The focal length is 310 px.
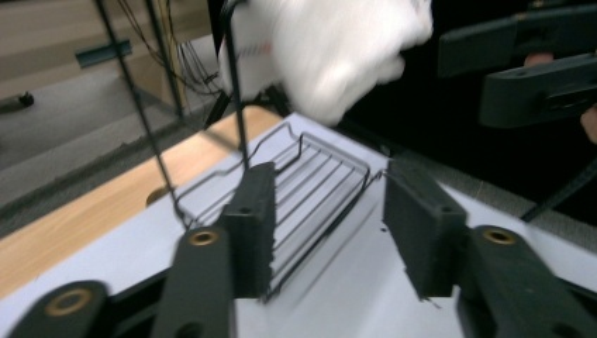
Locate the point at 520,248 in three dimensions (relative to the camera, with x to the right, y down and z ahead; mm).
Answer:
(45, 16, 61)

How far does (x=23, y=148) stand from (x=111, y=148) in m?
0.365

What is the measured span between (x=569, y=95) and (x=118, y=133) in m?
1.647

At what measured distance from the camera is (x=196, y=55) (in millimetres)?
1709

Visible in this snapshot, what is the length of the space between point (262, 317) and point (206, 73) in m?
1.807

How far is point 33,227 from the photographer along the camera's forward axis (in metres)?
0.360

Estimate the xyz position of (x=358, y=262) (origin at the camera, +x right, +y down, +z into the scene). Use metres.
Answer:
(0.064, 0.102, 0.332)

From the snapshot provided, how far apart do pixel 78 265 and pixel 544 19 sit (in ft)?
1.392

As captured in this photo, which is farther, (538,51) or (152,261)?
(152,261)

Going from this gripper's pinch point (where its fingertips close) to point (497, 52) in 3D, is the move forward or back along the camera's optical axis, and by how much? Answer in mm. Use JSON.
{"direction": "forward", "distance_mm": 62}

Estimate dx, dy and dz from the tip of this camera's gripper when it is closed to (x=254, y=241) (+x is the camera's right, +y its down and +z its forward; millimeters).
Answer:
(-21, 10, -38)

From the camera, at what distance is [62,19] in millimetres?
1060

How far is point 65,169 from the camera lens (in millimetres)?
1255

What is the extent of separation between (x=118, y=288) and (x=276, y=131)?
0.298 metres

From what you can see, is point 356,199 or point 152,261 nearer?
point 152,261

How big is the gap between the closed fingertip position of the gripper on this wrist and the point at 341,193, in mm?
297

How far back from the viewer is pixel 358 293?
306 mm

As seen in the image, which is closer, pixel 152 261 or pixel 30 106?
pixel 152 261

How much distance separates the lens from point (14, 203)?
1.117m

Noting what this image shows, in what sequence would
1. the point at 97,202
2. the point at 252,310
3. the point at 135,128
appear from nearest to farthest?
the point at 252,310
the point at 97,202
the point at 135,128

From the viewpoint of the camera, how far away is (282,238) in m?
0.349

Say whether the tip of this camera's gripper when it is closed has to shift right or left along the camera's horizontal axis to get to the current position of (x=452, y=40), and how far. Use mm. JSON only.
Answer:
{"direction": "right", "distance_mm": 76}

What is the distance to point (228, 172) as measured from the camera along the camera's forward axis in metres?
0.423

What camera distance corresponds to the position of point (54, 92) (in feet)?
5.454

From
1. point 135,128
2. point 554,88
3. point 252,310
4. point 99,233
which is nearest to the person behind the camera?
point 554,88

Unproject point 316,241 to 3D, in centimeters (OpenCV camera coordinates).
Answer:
(1.9, 8.2, 34.7)

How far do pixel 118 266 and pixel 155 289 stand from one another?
0.296 m
